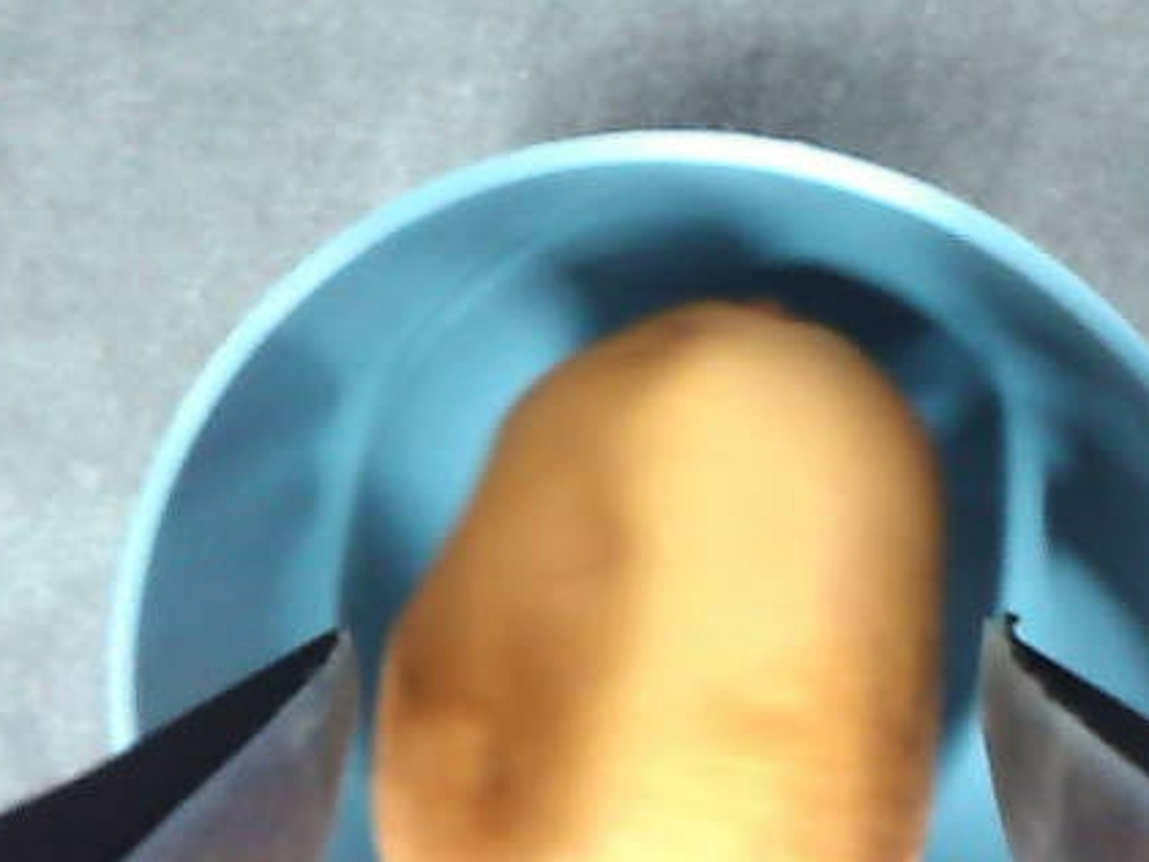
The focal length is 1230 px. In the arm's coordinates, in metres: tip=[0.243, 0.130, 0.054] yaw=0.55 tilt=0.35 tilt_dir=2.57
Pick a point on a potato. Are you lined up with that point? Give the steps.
Potato: pixel (680, 677)
Spot straight below the gripper: (684, 661)
Error right in the picture ≈ 0.002 m
Error up in the picture ≈ 0.002 m
Picture right, in the arm's axes = (cos(yaw), sin(yaw)) = (cos(0.55), sin(0.55)) = (0.853, 0.523)
Picture up, in the arm's axes = (-sin(yaw), cos(yaw)) = (-0.523, 0.853)
Move = error right × picture right + error up × picture up = 0.002 × (0.853, 0.523) + 0.002 × (-0.523, 0.853) = (0.001, 0.003) m
Target = tip + move = (0.243, 0.130) + (0.001, 0.003) = (0.244, 0.133) m
Distance to move = √(0.001² + 0.003²) = 0.003 m
Lined up (within 0.02 m)? 0.003 < 0.02, so yes
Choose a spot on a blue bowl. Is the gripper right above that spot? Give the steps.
Blue bowl: pixel (255, 429)
Spot straight below the gripper: (684, 661)
Error right in the picture ≈ -0.048 m
Error up in the picture ≈ 0.023 m
Picture right, in the arm's axes = (cos(yaw), sin(yaw)) = (cos(0.55), sin(0.55)) = (0.853, 0.523)
Picture up, in the arm's axes = (-sin(yaw), cos(yaw)) = (-0.523, 0.853)
Move = error right × picture right + error up × picture up = -0.048 × (0.853, 0.523) + 0.023 × (-0.523, 0.853) = (-0.053, -0.005) m
Target = tip + move = (0.243, 0.130) + (-0.053, -0.005) = (0.190, 0.125) m
Distance to move = √((-0.053)² + (-0.005)²) = 0.053 m
Lined up (within 0.02 m)? 0.053 ≥ 0.02, so no
